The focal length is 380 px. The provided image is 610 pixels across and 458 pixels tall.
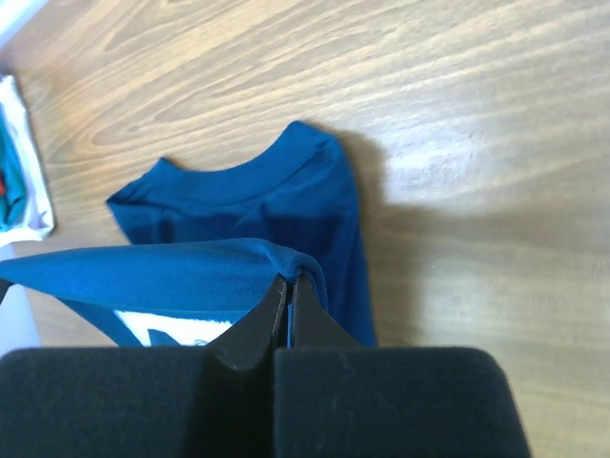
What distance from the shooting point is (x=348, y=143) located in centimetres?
20.9

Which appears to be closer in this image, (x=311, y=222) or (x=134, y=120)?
(x=311, y=222)

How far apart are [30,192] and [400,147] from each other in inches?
18.39

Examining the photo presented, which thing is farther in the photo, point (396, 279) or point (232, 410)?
point (396, 279)

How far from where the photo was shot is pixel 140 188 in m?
0.320

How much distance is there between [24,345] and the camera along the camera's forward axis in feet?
2.151

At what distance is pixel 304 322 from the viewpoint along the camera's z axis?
0.307 feet

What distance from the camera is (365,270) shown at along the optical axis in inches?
8.54

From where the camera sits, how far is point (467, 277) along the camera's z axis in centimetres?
18.7

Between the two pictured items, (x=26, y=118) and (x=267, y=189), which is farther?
(x=26, y=118)

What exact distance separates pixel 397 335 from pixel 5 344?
2.368 ft

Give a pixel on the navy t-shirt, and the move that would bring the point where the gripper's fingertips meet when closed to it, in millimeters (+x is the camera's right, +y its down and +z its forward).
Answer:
(172,267), offset (-59, -2, 29)

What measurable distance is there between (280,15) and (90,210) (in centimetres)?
31.4

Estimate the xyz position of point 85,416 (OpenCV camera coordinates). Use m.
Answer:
(-0.018, 0.015, 0.030)

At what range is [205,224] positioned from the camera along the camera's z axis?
0.275 meters

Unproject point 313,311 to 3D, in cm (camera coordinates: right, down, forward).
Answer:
(0.1, 2.2, 10.1)

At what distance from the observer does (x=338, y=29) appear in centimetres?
19.7

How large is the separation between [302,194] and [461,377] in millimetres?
193
